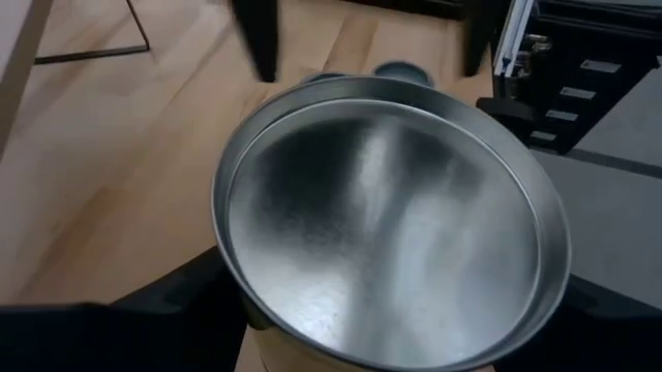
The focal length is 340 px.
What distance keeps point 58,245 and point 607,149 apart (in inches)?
74.85

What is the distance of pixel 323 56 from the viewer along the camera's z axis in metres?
0.405

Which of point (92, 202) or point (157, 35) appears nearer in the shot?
point (92, 202)

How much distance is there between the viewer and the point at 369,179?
8.1cm

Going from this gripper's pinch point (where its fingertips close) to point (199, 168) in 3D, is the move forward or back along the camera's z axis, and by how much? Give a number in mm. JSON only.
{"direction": "forward", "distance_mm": 192}

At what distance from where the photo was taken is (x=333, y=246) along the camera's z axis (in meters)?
0.070

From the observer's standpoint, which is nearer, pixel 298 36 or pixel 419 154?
pixel 419 154

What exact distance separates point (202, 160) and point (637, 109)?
2136 mm

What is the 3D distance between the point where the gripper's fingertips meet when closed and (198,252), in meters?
0.188

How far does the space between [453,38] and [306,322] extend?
473 mm

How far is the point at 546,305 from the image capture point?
6.7cm

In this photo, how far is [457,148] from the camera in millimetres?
86

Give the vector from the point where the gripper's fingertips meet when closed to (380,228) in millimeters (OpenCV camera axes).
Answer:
(0, -10, -36)

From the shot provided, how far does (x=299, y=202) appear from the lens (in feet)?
0.251

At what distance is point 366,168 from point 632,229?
1640 mm

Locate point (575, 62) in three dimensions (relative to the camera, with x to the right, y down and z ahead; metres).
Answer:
(0.337, -0.176, 0.461)

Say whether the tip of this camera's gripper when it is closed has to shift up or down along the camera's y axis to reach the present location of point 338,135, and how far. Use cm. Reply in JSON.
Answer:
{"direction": "up", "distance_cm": 3.3}

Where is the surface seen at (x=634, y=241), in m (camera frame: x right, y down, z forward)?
(1.122, 0.195, 1.234)

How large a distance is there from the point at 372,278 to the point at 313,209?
0.020 meters

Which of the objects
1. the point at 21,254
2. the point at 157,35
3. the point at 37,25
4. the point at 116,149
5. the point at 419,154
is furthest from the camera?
the point at 157,35

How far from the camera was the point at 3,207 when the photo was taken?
26.7 cm

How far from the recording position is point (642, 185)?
1.388 meters

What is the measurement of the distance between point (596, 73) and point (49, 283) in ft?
2.144

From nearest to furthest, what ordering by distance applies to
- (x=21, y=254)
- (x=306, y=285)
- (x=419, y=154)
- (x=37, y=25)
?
(x=306, y=285) → (x=419, y=154) → (x=37, y=25) → (x=21, y=254)

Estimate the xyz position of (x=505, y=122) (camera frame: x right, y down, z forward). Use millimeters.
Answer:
(182, -71, 352)

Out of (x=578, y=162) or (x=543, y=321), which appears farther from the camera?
(x=578, y=162)

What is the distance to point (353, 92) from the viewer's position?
0.305 feet
